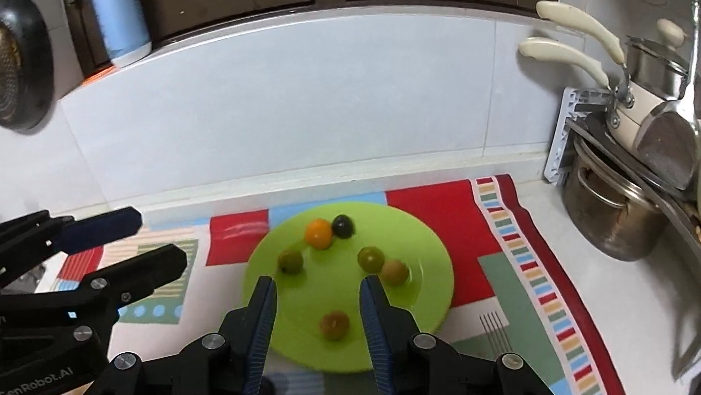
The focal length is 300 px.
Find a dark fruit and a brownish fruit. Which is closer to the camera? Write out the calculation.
Dark fruit: pixel (343, 226), depth ~ 35.1 cm
Brownish fruit: pixel (334, 325), depth ~ 25.0 cm
Depths: 25.0 < 35.1
Closer: brownish fruit
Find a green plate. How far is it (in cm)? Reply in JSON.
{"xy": [431, 258], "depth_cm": 30.6}
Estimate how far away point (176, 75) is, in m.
0.303
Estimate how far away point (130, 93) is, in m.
0.308
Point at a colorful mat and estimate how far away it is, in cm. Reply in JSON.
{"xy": [534, 258], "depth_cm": 29.5}
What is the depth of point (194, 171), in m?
0.387
